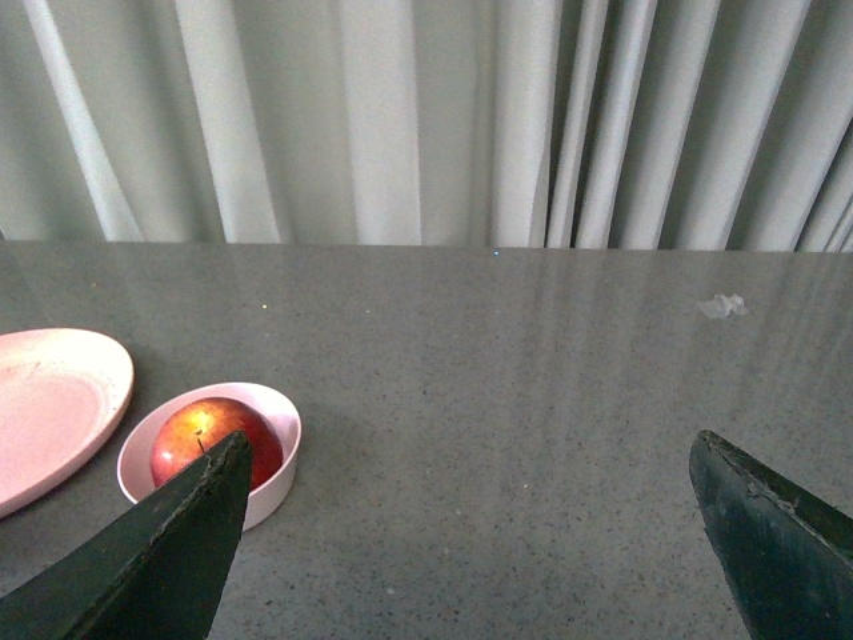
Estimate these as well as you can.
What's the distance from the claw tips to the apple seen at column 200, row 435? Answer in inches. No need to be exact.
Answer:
10 in.
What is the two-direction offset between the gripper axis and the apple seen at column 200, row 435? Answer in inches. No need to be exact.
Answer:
6 in left; 6 in down.
